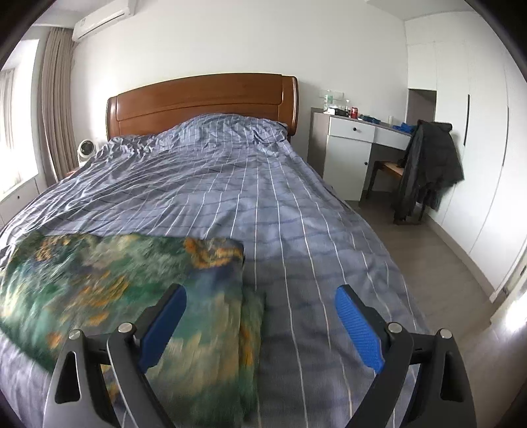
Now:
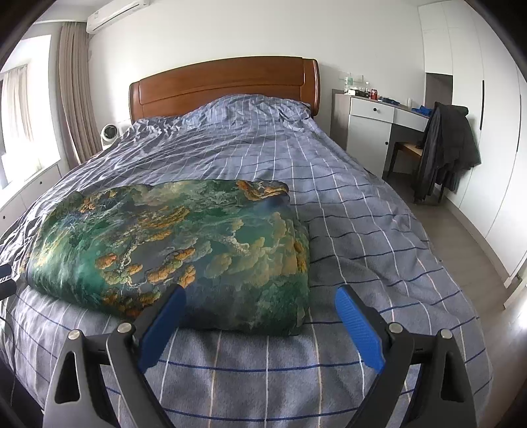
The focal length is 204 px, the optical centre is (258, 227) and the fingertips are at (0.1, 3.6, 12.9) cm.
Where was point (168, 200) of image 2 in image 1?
[112, 261]
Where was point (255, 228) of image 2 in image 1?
[192, 319]
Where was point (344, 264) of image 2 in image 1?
[302, 347]
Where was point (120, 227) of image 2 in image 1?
[64, 297]
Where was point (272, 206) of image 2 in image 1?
[217, 282]
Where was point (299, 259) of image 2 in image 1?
[245, 351]
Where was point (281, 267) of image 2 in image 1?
[217, 374]
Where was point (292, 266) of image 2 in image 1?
[232, 367]
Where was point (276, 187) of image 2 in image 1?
[229, 248]
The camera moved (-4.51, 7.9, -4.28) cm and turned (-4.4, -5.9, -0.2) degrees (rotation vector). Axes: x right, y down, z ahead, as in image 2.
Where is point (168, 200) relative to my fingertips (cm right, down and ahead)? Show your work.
In image 1: (112, 261)
Lens distortion: too large to triangulate
Depth by eye ≈ 31.6 cm
Right of the camera ≈ -15.2 cm
Down from the camera ≈ -4.7 cm
Offset = (right, down, depth) − fingertips = (-15.2, -4.7, 31.6) − (0.1, 3.6, 12.9) = (-15.3, -8.3, 18.7) cm
Between the fingers? no
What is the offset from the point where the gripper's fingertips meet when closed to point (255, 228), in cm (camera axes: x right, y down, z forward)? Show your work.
In image 1: (192, 319)
Lens distortion: too large to triangulate
Depth by eye ≈ 24.7 cm
Right of the camera = (x − centre x) × depth / focal length = (255 − 258) × 24.7 / 204 = -0.4 cm
Down from the camera = (y − centre y) × depth / focal length = (228 − 227) × 24.7 / 204 = 0.1 cm
Offset = (right, down, depth) − fingertips = (-0.4, 0.1, 24.7) − (0.1, 3.6, 12.9) = (-0.5, -3.5, 11.8) cm
Between the fingers? no
